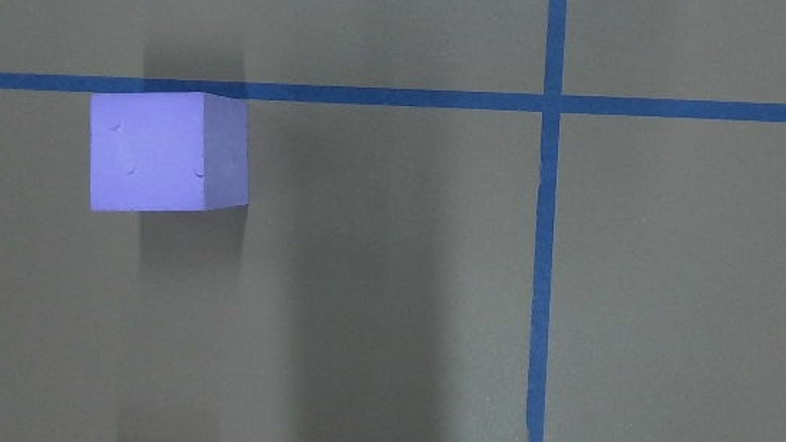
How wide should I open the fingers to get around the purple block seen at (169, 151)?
Around 0.081 metres across.
